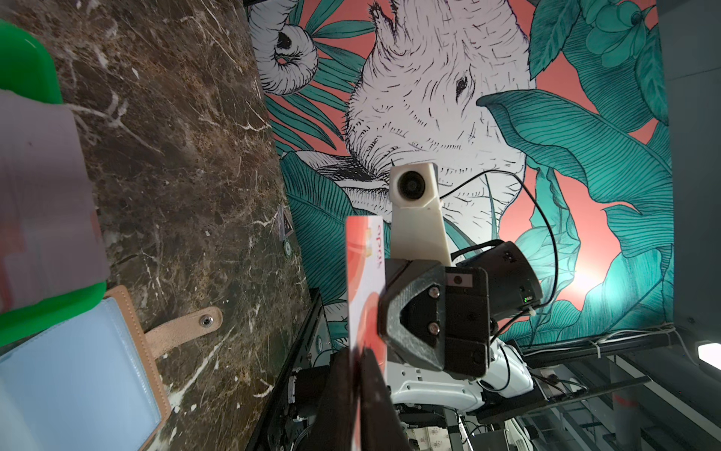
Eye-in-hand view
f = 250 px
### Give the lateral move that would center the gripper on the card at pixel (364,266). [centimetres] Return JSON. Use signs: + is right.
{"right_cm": 0.4}

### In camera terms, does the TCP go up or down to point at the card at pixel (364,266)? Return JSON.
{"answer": "up"}

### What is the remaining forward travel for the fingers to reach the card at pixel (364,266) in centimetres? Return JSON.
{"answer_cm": 0.6}

